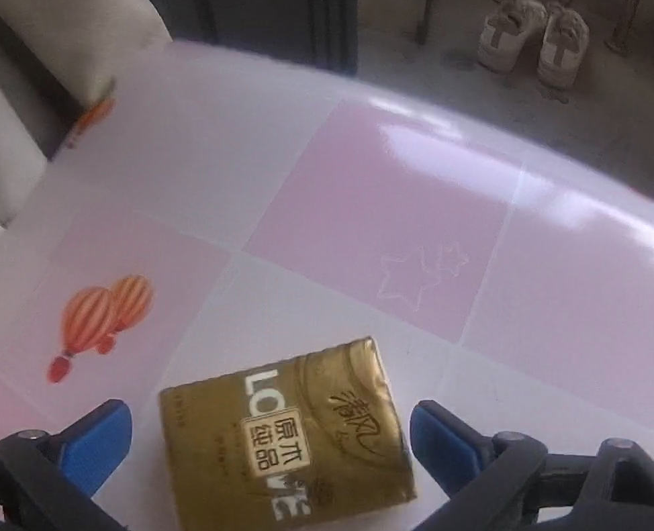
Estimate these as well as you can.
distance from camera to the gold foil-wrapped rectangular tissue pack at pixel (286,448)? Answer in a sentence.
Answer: The range from the camera to the gold foil-wrapped rectangular tissue pack at pixel (286,448) is 12.8 centimetres.
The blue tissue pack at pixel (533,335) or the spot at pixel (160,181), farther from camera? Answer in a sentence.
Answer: I can't tell, because I don't see any blue tissue pack.
